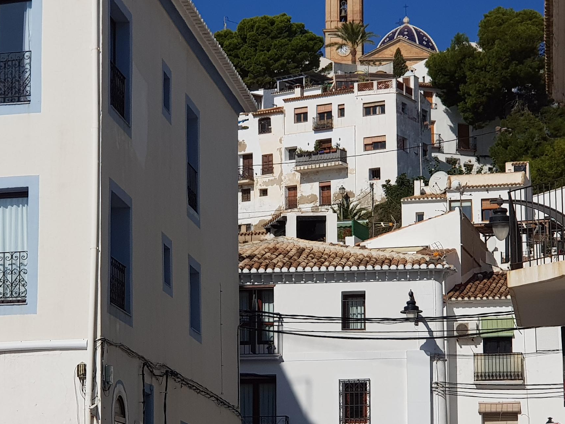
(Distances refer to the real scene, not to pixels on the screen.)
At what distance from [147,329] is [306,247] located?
21103mm

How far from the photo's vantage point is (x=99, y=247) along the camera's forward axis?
20849 millimetres

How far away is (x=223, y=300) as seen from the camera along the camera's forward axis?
30342 millimetres

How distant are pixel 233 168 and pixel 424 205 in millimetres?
41368

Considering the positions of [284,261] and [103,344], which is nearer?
[103,344]

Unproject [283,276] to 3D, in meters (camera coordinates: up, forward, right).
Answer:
(-1.84, 41.73, 0.04)

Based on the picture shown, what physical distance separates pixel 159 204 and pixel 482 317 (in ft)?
73.5

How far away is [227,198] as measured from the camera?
31643mm

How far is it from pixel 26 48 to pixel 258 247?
23.7 metres

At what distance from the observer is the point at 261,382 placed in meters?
41.6

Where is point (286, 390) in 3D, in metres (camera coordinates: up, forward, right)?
(-5.03, 41.29, 0.11)

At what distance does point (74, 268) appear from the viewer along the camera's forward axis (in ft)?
68.5

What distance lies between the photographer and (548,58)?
25454 mm

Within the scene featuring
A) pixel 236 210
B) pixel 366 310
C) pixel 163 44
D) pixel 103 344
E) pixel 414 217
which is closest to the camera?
pixel 103 344

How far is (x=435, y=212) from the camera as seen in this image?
72.9 m

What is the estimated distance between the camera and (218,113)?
31.1 metres

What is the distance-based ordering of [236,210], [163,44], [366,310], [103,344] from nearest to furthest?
[103,344] → [163,44] → [236,210] → [366,310]

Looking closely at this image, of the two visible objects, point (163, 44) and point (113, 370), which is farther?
point (163, 44)

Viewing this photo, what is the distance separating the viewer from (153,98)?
25.1 metres

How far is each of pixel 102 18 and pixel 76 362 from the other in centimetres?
511

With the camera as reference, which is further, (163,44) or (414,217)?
(414,217)

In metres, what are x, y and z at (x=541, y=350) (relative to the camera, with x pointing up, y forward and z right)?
(-4.39, 46.74, 8.22)

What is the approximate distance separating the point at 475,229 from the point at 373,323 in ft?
55.7
